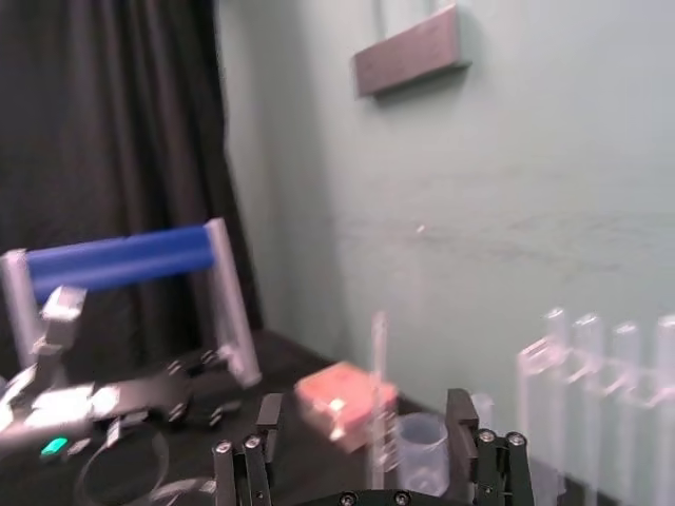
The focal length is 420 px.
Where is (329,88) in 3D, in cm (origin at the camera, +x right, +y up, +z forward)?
(-3.0, 41.6, 100.4)

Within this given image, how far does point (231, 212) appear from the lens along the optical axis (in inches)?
40.47

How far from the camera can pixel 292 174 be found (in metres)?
1.23

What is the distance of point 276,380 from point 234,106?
1060 millimetres

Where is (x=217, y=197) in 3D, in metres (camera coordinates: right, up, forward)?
(-0.300, 0.150, 1.004)

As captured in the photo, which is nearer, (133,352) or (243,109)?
(133,352)

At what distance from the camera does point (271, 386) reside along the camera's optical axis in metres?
0.69

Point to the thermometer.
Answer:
(377, 389)

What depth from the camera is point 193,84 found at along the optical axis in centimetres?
96.5

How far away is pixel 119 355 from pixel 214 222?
0.72 m

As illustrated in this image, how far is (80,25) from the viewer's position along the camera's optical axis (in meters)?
1.07

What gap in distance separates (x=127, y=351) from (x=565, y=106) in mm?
1202

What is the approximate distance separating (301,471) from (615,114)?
0.61 m

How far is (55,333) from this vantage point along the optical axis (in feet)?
1.18

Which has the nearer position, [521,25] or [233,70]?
[521,25]

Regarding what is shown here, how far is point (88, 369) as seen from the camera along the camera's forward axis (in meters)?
1.16

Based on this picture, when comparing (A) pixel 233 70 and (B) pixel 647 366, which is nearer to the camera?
(B) pixel 647 366

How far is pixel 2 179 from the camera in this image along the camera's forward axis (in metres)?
1.09
